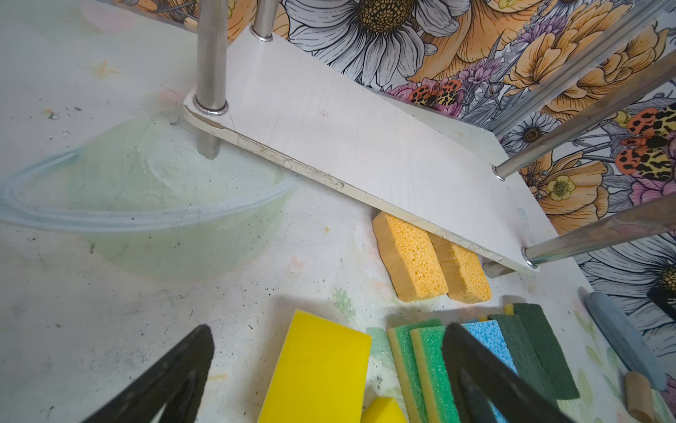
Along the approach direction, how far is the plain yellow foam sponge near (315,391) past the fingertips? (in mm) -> about 43 mm
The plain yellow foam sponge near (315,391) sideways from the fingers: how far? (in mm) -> left 10 mm
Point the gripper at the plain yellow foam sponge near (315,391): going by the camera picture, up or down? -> down
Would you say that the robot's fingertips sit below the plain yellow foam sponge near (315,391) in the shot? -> no
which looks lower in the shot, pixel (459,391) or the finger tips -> pixel (459,391)
